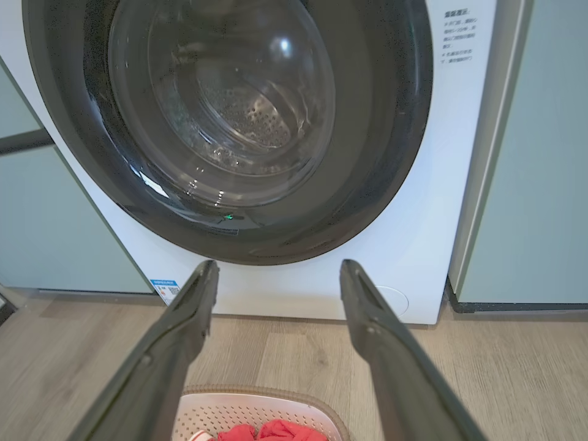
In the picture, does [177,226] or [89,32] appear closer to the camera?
[89,32]

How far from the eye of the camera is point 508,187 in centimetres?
40.8

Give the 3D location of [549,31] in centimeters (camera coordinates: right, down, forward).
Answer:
(25.5, -18.8, 30.0)

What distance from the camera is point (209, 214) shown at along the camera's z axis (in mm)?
480

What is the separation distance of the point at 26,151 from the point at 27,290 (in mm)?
655

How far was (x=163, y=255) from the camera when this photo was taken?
584mm

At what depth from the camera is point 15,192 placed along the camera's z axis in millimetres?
551

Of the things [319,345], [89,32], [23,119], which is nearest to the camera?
[89,32]

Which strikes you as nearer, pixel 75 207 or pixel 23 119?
pixel 23 119

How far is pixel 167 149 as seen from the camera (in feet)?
1.457

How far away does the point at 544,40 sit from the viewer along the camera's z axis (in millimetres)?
304

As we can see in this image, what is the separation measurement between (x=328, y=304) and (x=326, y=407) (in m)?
0.215

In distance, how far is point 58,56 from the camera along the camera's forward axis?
34.0 centimetres

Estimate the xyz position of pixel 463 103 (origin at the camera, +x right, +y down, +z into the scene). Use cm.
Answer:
(18.6, -12.9, 33.8)

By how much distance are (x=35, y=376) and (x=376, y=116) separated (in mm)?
933

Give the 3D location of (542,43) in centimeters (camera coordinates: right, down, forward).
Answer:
(25.2, -18.0, 30.6)

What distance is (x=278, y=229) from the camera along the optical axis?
0.460 m

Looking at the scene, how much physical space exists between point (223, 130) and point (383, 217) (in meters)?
0.260

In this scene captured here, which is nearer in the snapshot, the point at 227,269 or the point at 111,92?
the point at 111,92

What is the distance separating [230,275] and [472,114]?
18.27 inches

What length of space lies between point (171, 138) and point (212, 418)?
1.408 ft

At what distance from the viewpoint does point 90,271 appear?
696 mm

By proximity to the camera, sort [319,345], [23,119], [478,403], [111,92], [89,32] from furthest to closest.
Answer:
[319,345] > [478,403] > [23,119] > [111,92] > [89,32]
